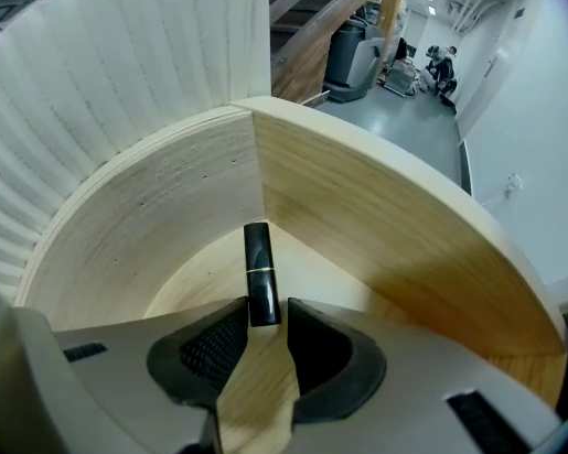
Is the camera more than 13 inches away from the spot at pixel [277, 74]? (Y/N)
Y.
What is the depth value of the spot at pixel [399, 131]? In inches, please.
45.6 inches.
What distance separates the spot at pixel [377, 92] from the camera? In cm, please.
146.1 centimetres.
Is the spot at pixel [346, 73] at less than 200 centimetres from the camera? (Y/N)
Y.
